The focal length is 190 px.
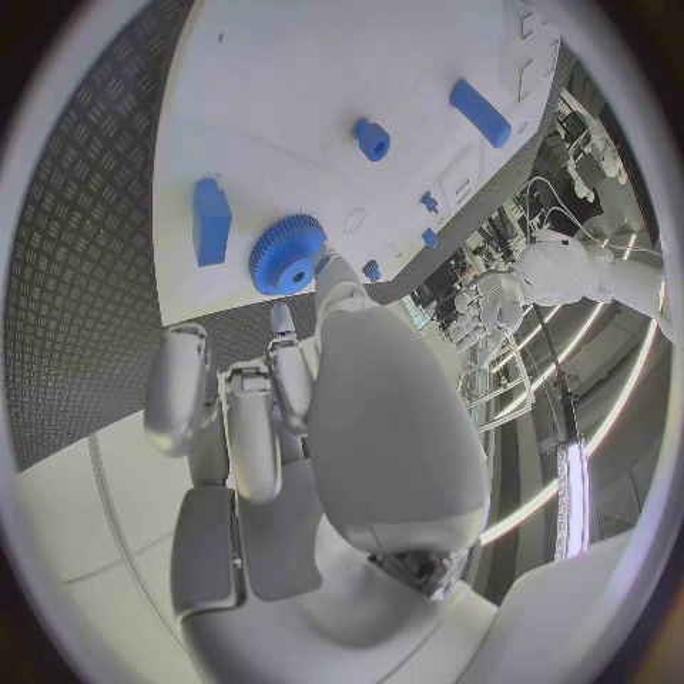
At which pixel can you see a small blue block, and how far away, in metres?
(211, 220), 0.055 metres

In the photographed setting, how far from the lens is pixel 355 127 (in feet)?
0.253

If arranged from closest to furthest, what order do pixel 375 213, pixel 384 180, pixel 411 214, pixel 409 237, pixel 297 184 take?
pixel 297 184 < pixel 384 180 < pixel 375 213 < pixel 411 214 < pixel 409 237

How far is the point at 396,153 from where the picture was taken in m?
0.108

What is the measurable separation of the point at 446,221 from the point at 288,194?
0.325m

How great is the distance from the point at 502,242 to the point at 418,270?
0.514 meters

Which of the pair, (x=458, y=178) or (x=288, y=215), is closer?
(x=288, y=215)

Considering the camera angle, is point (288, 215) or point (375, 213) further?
point (375, 213)

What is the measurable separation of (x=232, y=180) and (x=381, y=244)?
195mm

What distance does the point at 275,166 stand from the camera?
77 millimetres

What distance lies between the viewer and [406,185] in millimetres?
151

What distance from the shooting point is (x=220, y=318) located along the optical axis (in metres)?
0.155

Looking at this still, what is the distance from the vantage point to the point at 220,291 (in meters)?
0.125

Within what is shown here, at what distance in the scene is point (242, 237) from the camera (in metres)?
0.101

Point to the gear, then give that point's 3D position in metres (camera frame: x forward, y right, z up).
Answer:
(291,255), at (0.115, -0.028, 0.044)

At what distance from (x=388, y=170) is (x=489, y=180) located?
0.961 ft

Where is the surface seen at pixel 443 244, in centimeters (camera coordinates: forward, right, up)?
(42.6, 27.8, 20.2)

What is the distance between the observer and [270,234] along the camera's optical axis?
107 millimetres

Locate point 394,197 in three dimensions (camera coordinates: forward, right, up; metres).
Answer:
(0.158, 0.055, 0.110)
